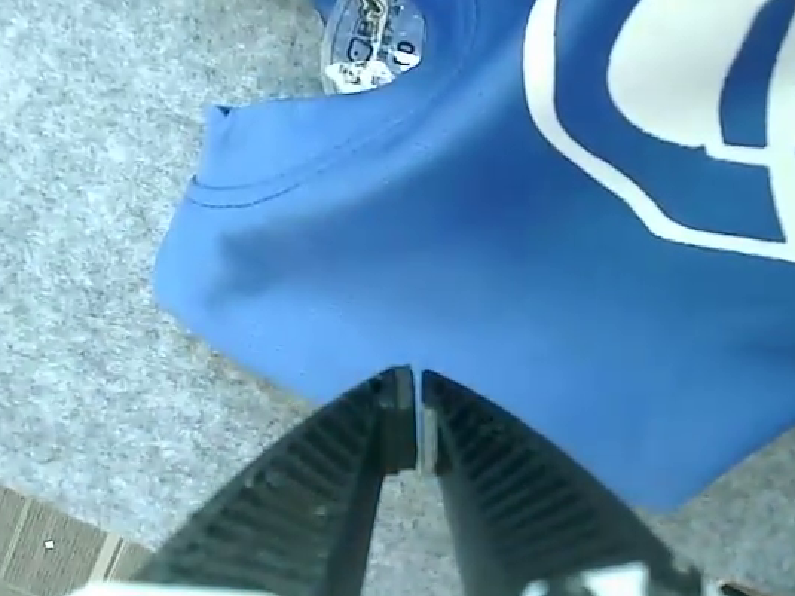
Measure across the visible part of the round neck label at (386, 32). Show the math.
Physical span ~ 2.5 cm
Opposite edges: (324, 32), (424, 32)
Apparent span = 424 - 324 = 100 px
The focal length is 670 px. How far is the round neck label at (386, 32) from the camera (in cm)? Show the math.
Distance = focal length * physical span / apparent span = 670 * 2.5 / 100 = 16.8 cm
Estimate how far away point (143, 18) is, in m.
0.182
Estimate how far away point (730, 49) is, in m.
0.117
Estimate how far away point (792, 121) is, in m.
0.125
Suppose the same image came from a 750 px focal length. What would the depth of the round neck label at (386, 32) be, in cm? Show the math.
Distance = focal length * physical span / apparent span = 750 * 2.5 / 100 = 18.8 cm
